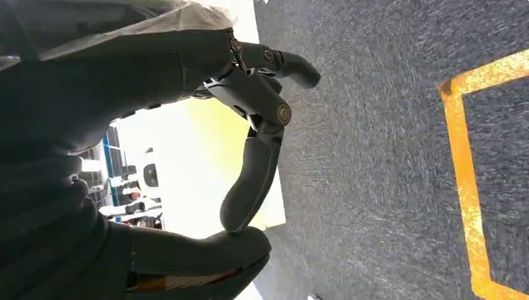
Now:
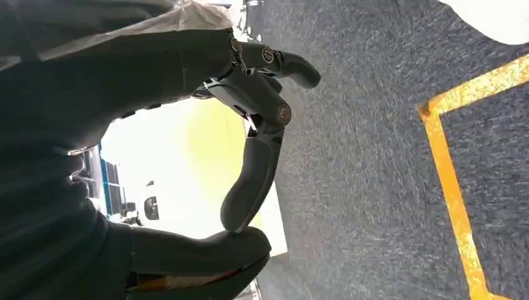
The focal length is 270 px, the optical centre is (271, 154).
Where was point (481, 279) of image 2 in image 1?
[485, 267]
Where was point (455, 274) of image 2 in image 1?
[457, 260]
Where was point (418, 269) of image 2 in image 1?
[420, 251]
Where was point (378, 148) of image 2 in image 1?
[389, 126]
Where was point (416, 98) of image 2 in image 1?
[437, 75]
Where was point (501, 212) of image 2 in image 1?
[518, 203]
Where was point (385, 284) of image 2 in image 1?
[383, 263]
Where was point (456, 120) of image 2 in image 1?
[481, 102]
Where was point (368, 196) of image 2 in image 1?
[374, 175]
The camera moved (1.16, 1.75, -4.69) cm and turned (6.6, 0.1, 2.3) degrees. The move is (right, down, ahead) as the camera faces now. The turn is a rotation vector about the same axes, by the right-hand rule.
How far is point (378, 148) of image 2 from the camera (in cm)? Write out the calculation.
In image 1: (389, 126)
Lens distortion: small
With the camera's turn undone = (389, 126) rotated by (-6.6, -0.1, -2.3) degrees = (387, 153)
Disparity in x = 387 - 378 = 9 px, too small to triangulate
Depth ≈ 94.0 cm
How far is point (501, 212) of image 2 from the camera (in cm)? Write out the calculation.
In image 1: (518, 203)
Lens distortion: small
With the camera's turn undone = (518, 203) rotated by (-6.6, -0.1, -2.3) degrees = (526, 226)
Disparity in x = 526 - 501 = 25 px
Pixels from centre = 526 - 271 = 255 px
Depth = (focal length * move right - pixels from centre * move ahead) / disparity = (270 * 1.16 - 255 * (-4.69)) / 25 = (313.2 - (-1195.95)) / 25 = 1509.15 / 25 = 60.4 cm
